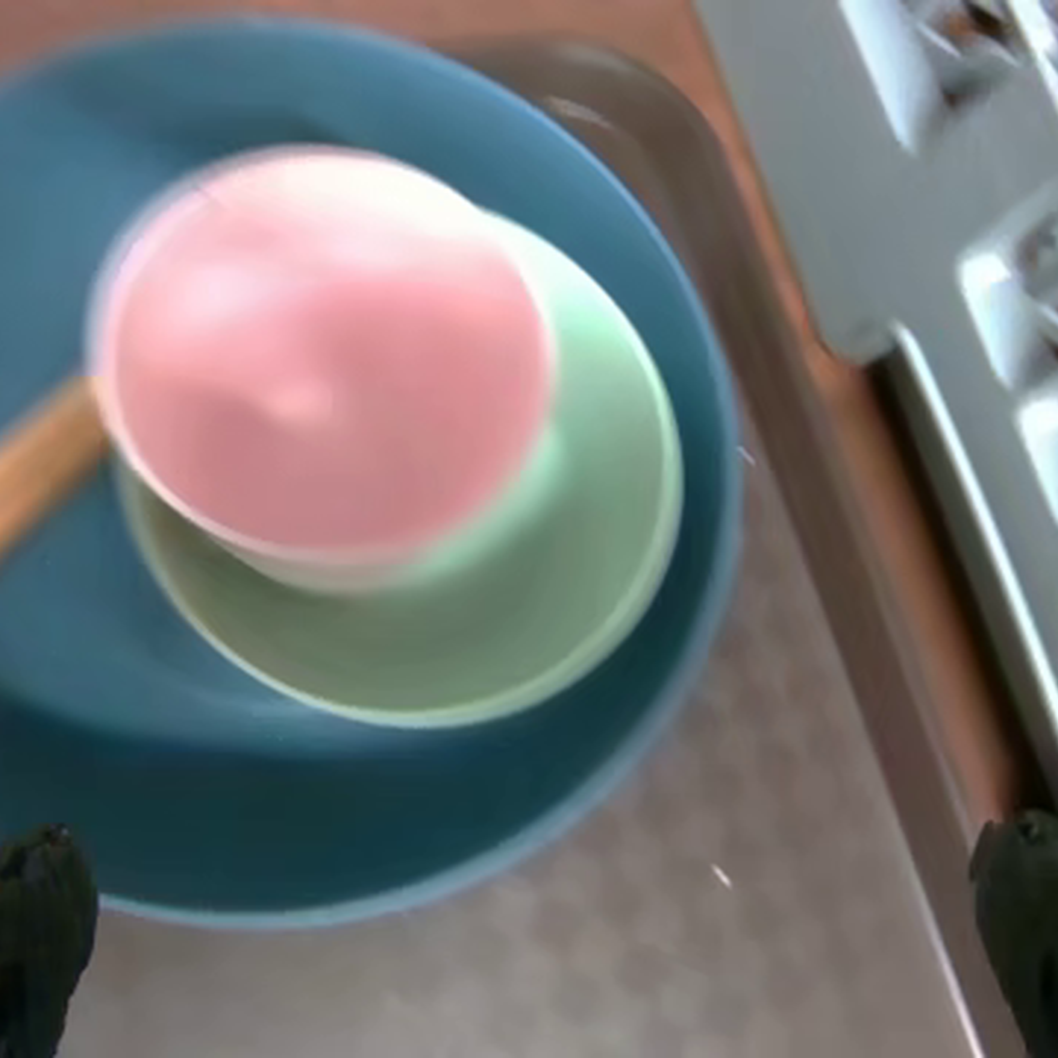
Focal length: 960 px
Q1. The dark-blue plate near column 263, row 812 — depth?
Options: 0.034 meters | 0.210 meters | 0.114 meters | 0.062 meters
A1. 0.210 meters

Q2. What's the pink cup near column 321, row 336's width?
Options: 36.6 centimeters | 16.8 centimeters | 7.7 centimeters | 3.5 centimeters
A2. 7.7 centimeters

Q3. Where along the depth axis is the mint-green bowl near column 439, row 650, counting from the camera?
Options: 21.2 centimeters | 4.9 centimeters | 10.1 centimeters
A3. 21.2 centimeters

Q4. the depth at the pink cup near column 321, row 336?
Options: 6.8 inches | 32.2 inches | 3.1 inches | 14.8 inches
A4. 6.8 inches

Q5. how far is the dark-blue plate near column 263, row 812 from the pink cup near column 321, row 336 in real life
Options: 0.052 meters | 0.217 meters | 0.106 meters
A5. 0.106 meters

